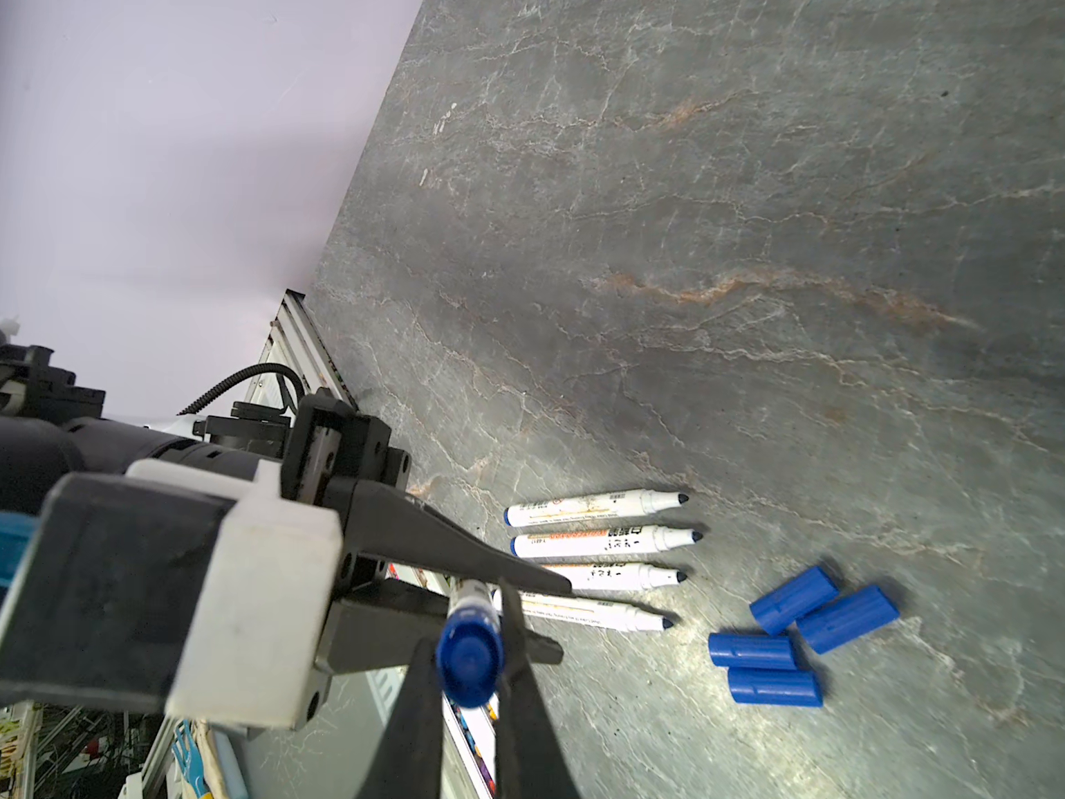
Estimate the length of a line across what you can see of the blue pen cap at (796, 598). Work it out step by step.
Actual span ≈ 3.4 cm
Edges: (758, 623), (828, 578)
Span in pixels = √((828 - 758)² + (623 - 578)²) = 83 px
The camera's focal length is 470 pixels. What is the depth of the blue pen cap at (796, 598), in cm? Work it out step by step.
Depth = focal length · actual span / span in pixels = 470 · 3.4 / 83 = 19.3 cm
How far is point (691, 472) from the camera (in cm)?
25.3
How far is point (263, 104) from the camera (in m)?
0.555
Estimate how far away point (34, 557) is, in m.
0.068
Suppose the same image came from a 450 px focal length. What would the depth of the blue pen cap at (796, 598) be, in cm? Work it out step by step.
Depth = focal length · actual span / span in pixels = 450 · 3.4 / 83 = 18.4 cm
